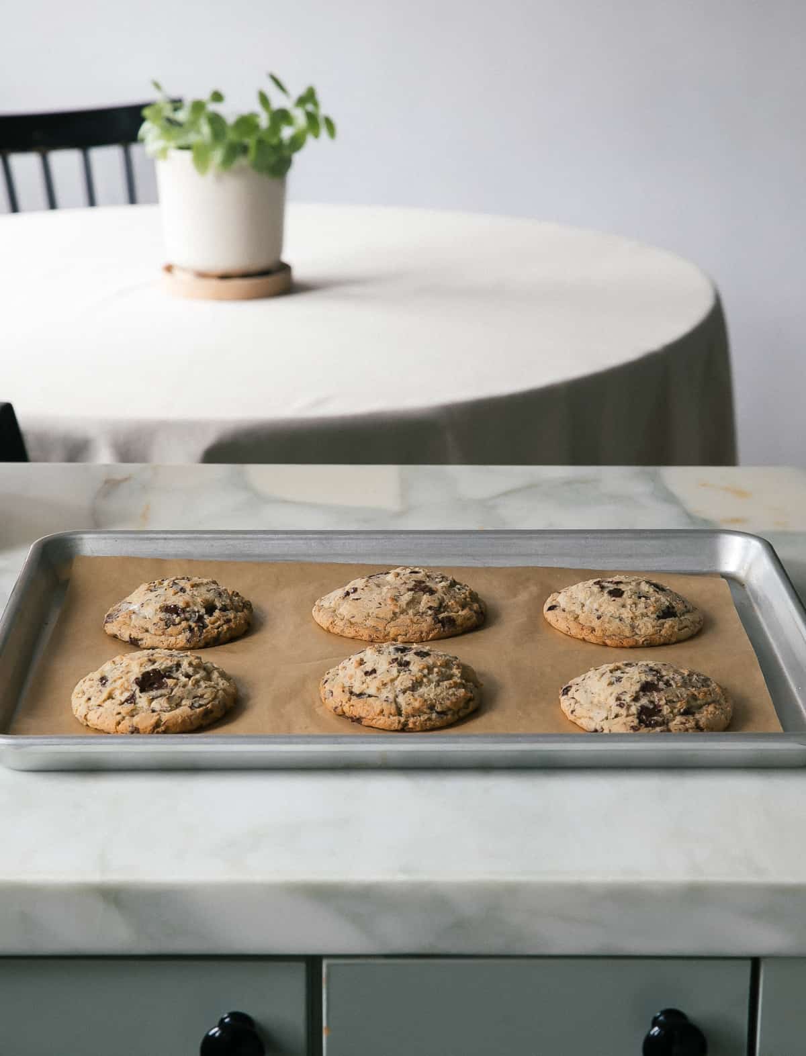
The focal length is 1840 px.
> 1 foot wide hole, the white ceramic planter at column 219, row 217 pass or not
yes
> Can you see whether the wooden trivet at column 226, row 284 or the chocolate chip cookie at column 645, row 700 is farther from the camera?
wooden trivet
> please estimate depth for the white ceramic planter at column 219, row 217
(in feet) Leave out the unit.
6.3
> Which one is more in the foreground, the parchment paper at column 306, row 648 or the green leafy plant at column 236, row 134?
parchment paper
> Tell me how long the green leafy plant at column 236, row 134 is, end to end. (in feet) Leave out the unit.
0.7
